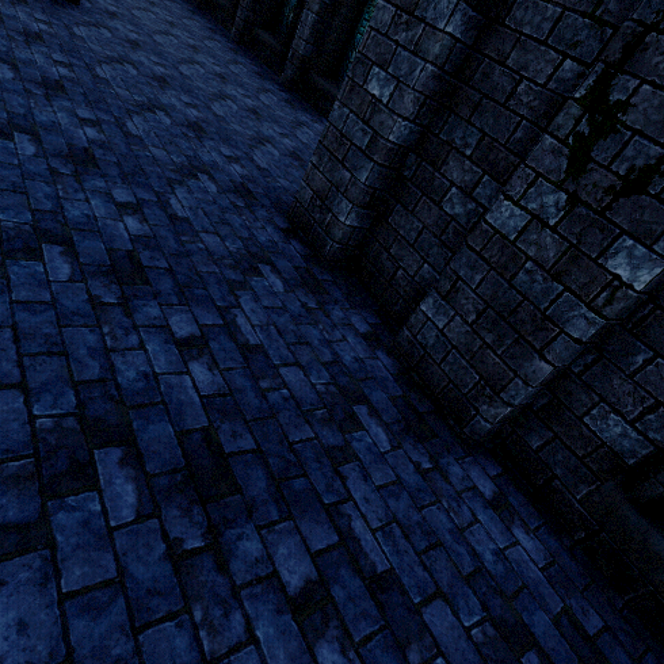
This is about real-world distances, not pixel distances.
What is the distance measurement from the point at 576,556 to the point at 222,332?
2.58 m

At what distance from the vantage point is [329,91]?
902 cm

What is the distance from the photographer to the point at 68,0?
23.2 ft

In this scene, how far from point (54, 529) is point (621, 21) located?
12.2 ft

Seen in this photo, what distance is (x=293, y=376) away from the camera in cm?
270

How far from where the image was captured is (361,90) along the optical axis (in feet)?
12.2

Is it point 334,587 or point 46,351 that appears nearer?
point 334,587

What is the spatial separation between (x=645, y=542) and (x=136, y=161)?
4.59 m

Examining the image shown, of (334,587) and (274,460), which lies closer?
(334,587)

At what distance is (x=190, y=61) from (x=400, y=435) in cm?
791

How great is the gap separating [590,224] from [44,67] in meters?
5.40

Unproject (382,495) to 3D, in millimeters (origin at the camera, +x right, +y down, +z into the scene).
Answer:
(270, 887, 2292)

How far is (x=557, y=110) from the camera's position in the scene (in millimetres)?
2858

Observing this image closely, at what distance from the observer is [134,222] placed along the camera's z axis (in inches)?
126

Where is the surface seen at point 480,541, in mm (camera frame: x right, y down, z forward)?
(817, 1167, 2362)

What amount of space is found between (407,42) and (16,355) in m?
3.31

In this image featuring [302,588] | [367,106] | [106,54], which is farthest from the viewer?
[106,54]

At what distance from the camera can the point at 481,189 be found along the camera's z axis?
3.23m

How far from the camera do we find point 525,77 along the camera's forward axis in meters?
3.01

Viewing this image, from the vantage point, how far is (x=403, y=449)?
2.65 meters

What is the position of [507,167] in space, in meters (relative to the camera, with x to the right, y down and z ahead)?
(1.18, -1.10, 3.09)

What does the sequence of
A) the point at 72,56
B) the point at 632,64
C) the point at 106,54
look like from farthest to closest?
the point at 106,54 > the point at 72,56 > the point at 632,64
